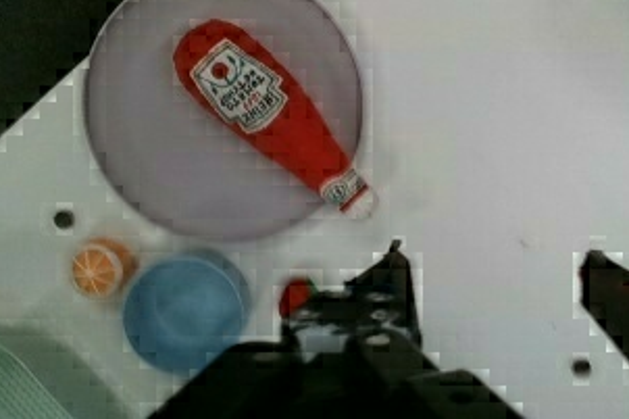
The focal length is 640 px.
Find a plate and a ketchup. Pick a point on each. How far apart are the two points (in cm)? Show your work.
Plate: at (151, 146), depth: about 56.9 cm
Ketchup: at (267, 111), depth: about 53.7 cm
Offset across the image: about 11.2 cm
Depth offset = 56.9 - 53.7 = 3.2 cm
Distance = sqrt(offset across the image^2 + depth offset^2) = sqrt(11.2^2 + 3.2^2) = 11.6 cm
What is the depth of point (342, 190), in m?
0.55
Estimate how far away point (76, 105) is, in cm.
56.7
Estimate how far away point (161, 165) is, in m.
0.57
